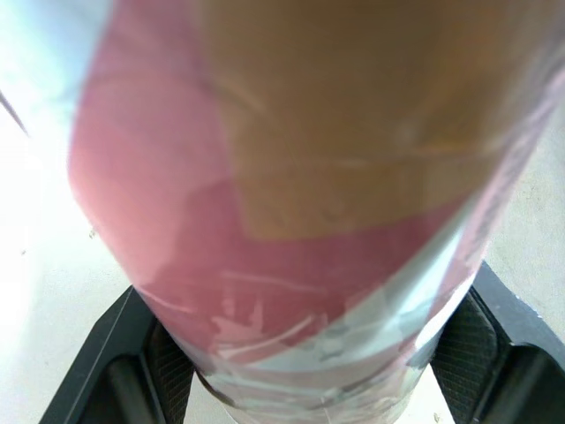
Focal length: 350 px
The depth at the spot at x=192, y=343 is 63mm.
Between the spot at x=347, y=47 and the spot at x=54, y=285, the one that lies farther from the camera is the spot at x=54, y=285.
From the look of it, the spot at x=412, y=357 is 67mm from the camera.
The vector from the spot at x=550, y=302 to the spot at x=56, y=261 has a length of 180mm.
From the viewpoint, the spot at x=56, y=261 is farther than the spot at x=158, y=384 by approximately 71mm.
The vector from the spot at x=192, y=343 to the spot at x=158, y=384 has a length of 12mm.
